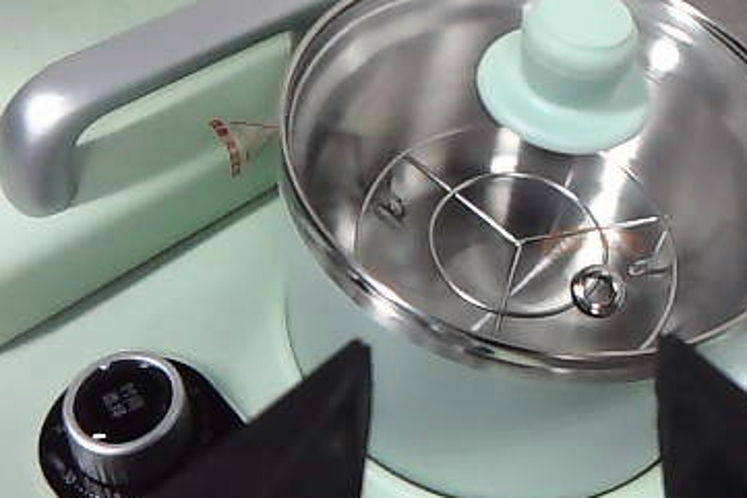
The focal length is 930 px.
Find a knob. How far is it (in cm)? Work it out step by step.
Pixel: (125, 406)
Edges: (111, 357), (143, 481)
Size in pixels = sqrt((143 - 111)**2 + (481 - 357)**2) = 128 px
Physical size ~ 3.7 cm
Distance from the camera = focal length * physical size / size in pixels = 930 * 3.7 / 128 = 26.9 cm
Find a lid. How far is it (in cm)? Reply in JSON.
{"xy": [501, 246], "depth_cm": 32.0}
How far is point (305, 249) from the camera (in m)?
0.247
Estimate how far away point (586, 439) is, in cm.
25.5
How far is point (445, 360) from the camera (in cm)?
23.0
